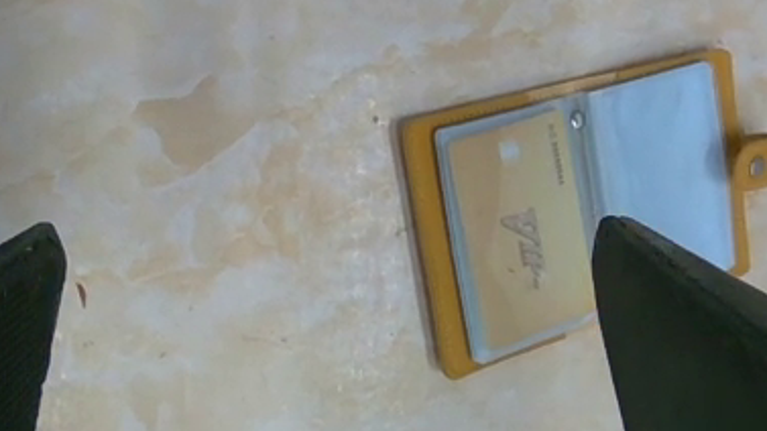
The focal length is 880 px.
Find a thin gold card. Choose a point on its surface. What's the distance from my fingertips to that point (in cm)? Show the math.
Where the fingertips would meet: pixel (333, 240), depth ≈ 14.9 cm
Thin gold card: pixel (507, 161), depth ≈ 34.3 cm
Forward = object depth − fingertip depth = 34.3 − 14.9 = 19.4 cm
Right of the fingertips ≈ 6.8 cm
Down from the fingertips ≈ -0.6 cm
Distance = √(forward² + right² + down²) = √(19.4² + 6.8² + (-0.6)²) = 20.6 cm
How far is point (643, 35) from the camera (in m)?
0.376
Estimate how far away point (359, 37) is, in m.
0.329
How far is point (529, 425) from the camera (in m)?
0.367
